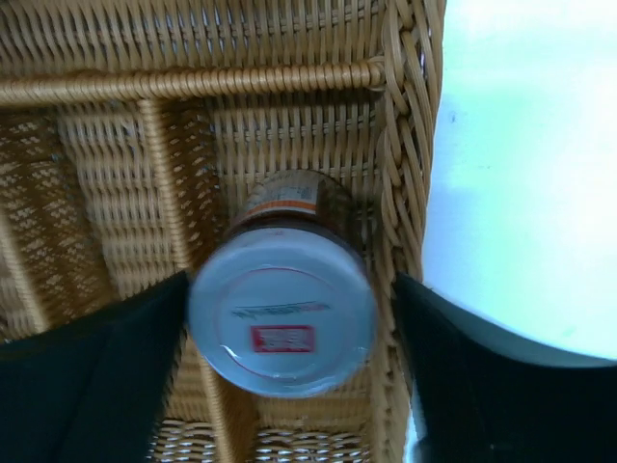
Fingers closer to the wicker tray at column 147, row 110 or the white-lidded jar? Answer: the white-lidded jar
